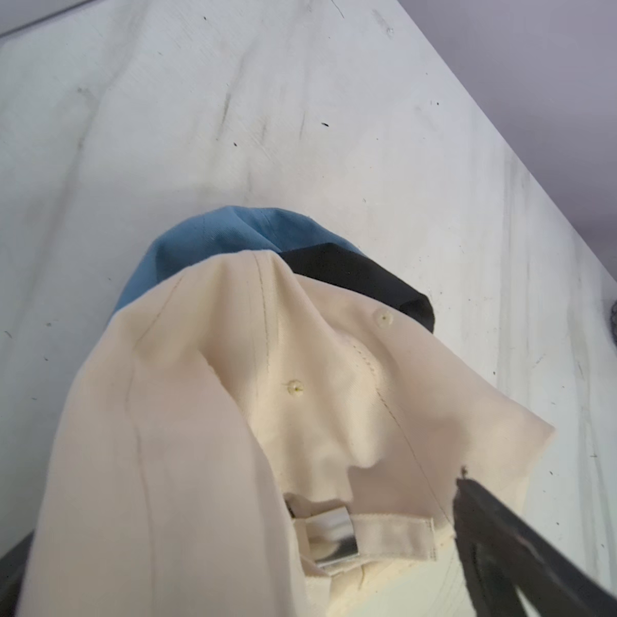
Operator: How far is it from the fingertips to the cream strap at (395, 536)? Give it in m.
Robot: Approx. 0.089m
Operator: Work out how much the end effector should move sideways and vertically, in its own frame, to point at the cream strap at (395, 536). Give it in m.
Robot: 0.048m to the right; 0.068m down
